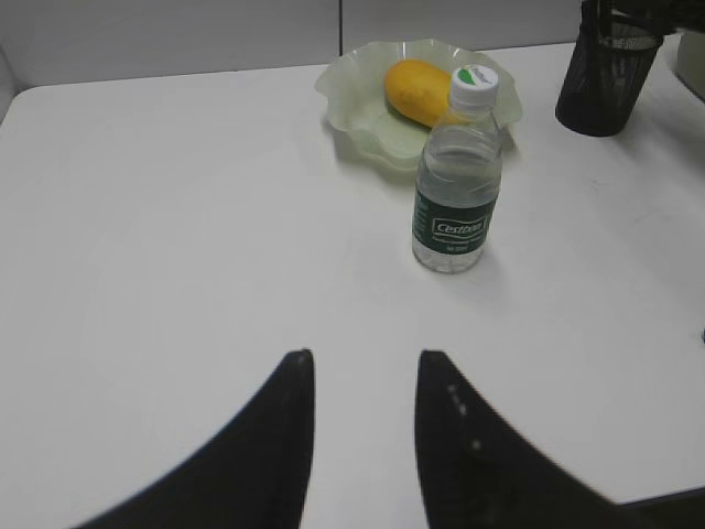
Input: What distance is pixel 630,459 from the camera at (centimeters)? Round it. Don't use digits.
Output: thirty-five centimetres
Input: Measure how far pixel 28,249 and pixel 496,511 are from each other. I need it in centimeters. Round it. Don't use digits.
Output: fifty centimetres
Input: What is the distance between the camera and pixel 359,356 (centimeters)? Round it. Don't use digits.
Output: forty centimetres
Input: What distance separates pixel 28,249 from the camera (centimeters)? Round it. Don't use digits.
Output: forty-seven centimetres
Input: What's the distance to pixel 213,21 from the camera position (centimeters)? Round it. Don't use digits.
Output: sixty-three centimetres
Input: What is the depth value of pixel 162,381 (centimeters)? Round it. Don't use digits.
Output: thirty-eight centimetres
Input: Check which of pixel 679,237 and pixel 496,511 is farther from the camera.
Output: pixel 679,237
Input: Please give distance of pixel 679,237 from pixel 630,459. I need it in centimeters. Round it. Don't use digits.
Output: twenty-three centimetres
